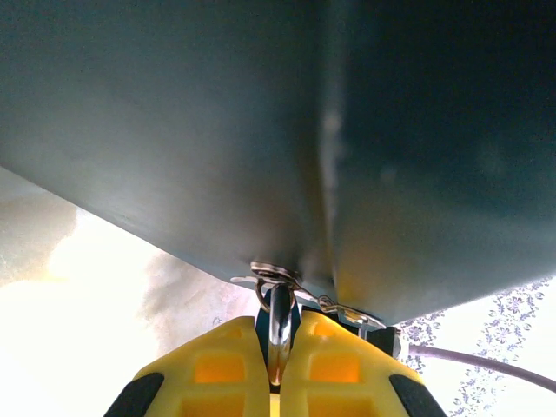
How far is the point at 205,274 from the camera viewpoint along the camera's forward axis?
0.186 m

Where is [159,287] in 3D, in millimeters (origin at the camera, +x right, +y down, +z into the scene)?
(-49, 33, 148)

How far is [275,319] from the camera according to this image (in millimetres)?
77

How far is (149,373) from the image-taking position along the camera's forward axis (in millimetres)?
63

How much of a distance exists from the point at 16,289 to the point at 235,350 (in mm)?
60

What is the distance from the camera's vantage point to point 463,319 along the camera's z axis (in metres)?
0.634

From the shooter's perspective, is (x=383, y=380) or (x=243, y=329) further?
(x=243, y=329)

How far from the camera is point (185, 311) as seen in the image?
179 mm

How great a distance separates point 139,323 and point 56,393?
0.123 feet

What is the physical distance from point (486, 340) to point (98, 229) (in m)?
0.721

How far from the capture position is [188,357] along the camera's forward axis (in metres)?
0.069

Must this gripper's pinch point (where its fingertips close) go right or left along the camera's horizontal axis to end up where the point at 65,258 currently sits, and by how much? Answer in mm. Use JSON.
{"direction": "left", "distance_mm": 60}

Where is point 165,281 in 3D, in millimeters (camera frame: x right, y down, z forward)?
(-47, 31, 151)

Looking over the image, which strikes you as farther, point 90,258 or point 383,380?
point 90,258

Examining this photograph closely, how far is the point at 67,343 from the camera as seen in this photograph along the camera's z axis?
10.9 centimetres

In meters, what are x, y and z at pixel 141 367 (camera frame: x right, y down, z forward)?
(-0.060, 0.072, 0.156)

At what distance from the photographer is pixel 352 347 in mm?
74

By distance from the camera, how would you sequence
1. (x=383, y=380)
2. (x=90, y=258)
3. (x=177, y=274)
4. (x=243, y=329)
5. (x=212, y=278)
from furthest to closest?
(x=212, y=278), (x=177, y=274), (x=90, y=258), (x=243, y=329), (x=383, y=380)

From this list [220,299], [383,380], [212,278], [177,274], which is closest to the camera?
[383,380]

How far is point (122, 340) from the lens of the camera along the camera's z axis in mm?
136

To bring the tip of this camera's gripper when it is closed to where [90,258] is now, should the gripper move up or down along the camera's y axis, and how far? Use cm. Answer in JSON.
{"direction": "up", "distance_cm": 2.0}

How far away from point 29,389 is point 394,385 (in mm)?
106

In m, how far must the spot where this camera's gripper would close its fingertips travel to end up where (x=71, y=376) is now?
0.076

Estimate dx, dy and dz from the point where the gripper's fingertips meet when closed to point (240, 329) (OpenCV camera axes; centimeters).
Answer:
(-0.9, -0.6, -1.2)

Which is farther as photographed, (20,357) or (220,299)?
(220,299)

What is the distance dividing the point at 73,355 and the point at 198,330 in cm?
9.4

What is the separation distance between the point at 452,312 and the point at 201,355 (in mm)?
691
